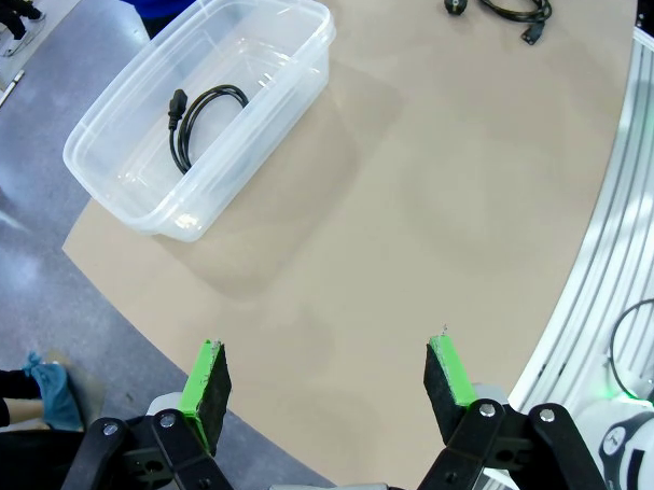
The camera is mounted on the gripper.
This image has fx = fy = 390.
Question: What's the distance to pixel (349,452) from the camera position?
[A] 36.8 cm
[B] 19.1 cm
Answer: [A] 36.8 cm

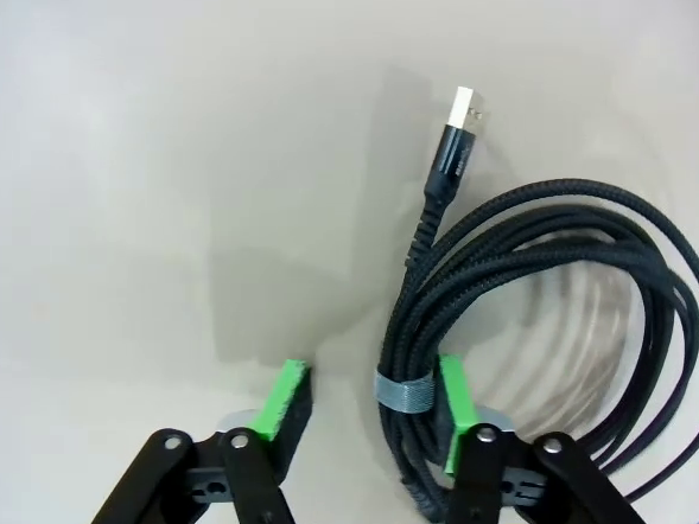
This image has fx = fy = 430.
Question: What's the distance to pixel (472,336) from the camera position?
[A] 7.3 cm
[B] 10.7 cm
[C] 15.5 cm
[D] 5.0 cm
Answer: [C] 15.5 cm

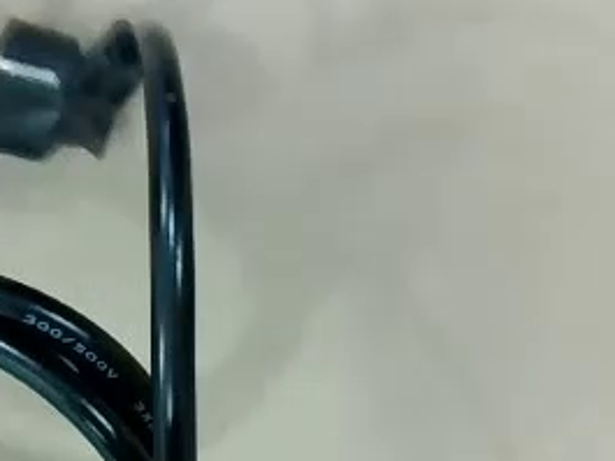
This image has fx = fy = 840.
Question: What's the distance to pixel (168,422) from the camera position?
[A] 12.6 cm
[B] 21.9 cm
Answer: [A] 12.6 cm

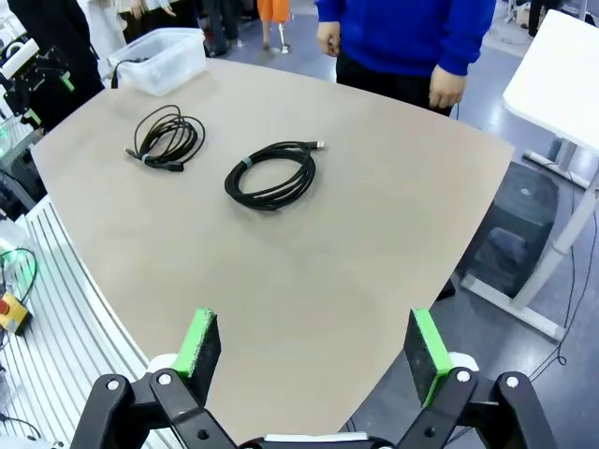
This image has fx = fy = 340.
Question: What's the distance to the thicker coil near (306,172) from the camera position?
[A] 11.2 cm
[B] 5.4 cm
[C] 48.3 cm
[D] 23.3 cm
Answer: [C] 48.3 cm

